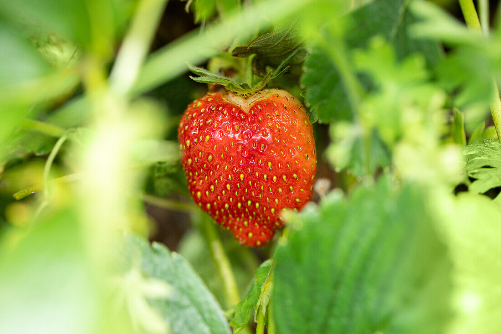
**Can you tell how far the ripe red strawberry seen at x=248, y=160 is from the camera?
A: 6.6 cm
B: 13.2 cm
C: 3.3 cm**
B

**Give me the depth of the blurred leaf seen at x=181, y=285.
A: 35.0 cm
B: 62.1 cm
C: 19.7 cm
D: 11.1 cm**
D

**Is the camera more than 6 cm away from point x=347, y=133?
A: Yes
B: No**
A

**What's the z-distance of the strawberry calyx seen at x=232, y=83 from the camera?
A: 13.0 cm
B: 6.7 cm**
A

**Is point x=259, y=223 more in the foreground than point x=85, y=205?
A: No
B: Yes**
A

**Depth estimate for point x=307, y=154, please.
A: 13.5 cm
B: 21.8 cm**
A

**Distance, the ripe red strawberry seen at x=248, y=160 to the blurred leaf seen at x=181, y=285?
A: 5.5 cm
B: 1.9 cm
C: 2.7 cm
D: 3.9 cm**
D

